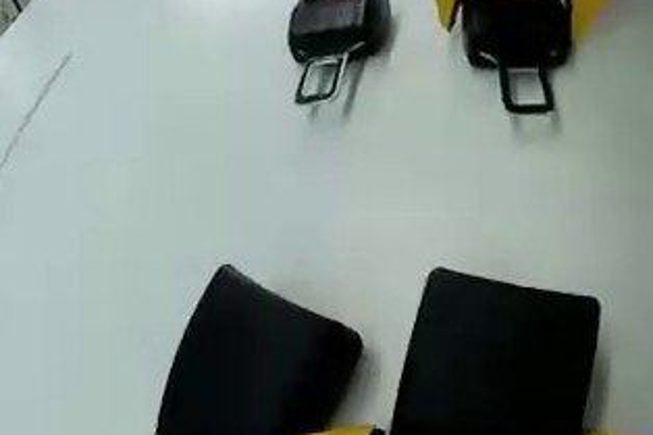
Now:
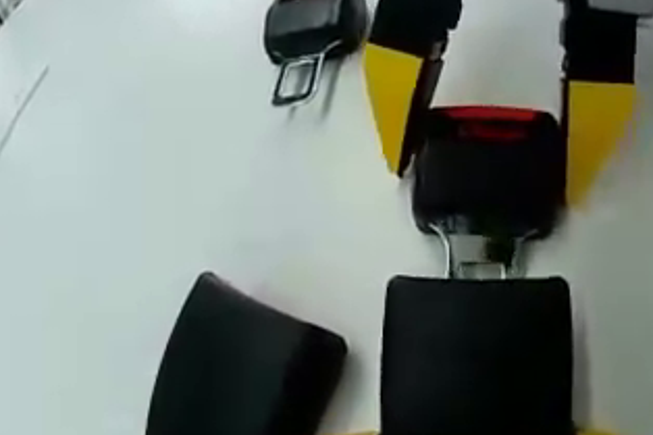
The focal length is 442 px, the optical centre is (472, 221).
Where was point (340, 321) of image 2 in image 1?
[357, 318]
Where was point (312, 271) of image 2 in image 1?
[333, 267]
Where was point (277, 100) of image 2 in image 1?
[300, 99]
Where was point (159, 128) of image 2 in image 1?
[180, 120]
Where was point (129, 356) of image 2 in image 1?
[144, 345]
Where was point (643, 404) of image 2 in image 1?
out of view
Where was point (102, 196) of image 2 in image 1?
[121, 186]
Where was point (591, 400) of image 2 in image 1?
[606, 406]
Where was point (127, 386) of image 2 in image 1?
[140, 374]
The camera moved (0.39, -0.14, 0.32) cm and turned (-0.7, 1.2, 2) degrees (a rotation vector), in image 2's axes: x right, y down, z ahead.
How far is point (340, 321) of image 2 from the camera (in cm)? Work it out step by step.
Same point in image 1: (357, 318)
Lens distortion: too large to triangulate
Depth ~ 14.6 cm
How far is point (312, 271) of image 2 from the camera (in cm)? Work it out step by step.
Same point in image 1: (333, 267)
Lens distortion: too large to triangulate
Depth ~ 15.5 cm
